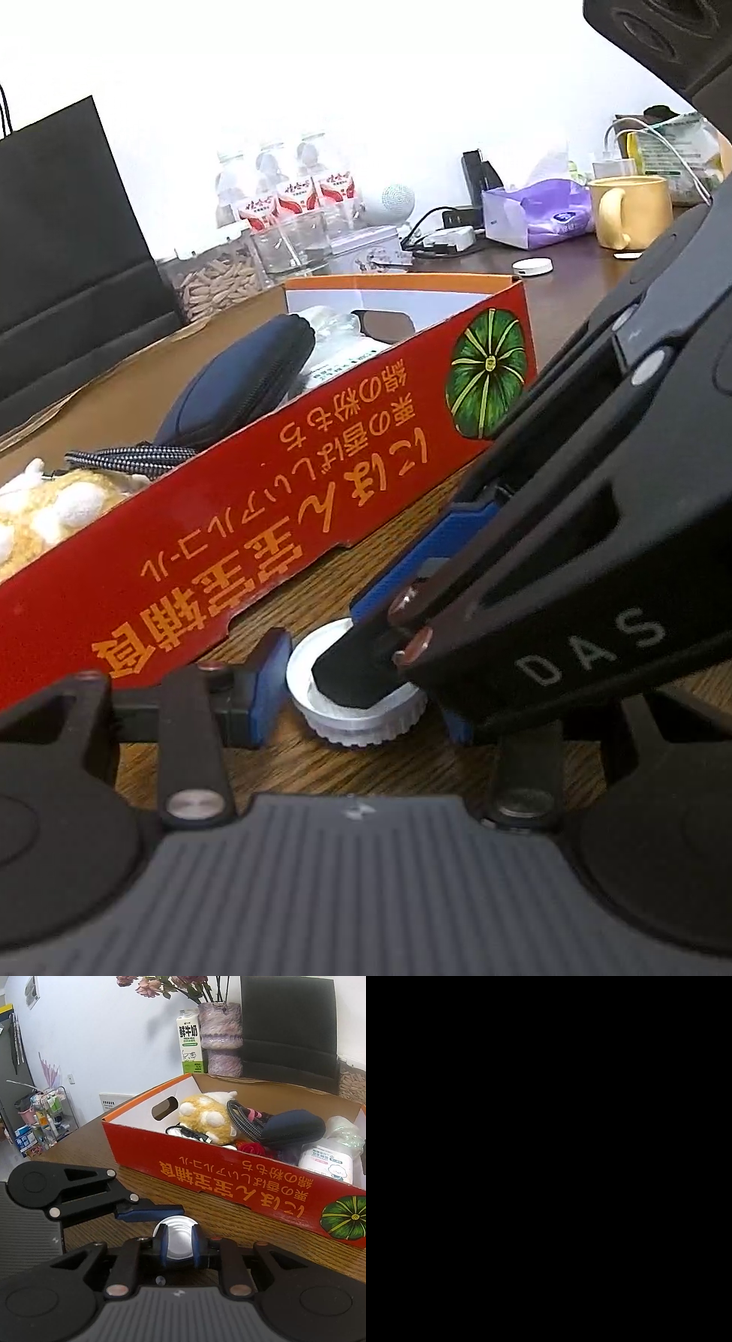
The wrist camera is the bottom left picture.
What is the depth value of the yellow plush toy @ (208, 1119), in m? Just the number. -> 0.272
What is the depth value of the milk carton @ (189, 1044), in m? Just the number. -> 0.606
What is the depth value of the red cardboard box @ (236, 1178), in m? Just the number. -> 0.179
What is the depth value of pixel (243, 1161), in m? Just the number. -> 0.163
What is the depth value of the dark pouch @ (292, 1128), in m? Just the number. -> 0.181
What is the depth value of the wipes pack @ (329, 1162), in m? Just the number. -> 0.175
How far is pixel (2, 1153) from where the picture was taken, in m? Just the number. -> 2.335
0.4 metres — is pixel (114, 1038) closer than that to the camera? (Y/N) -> N
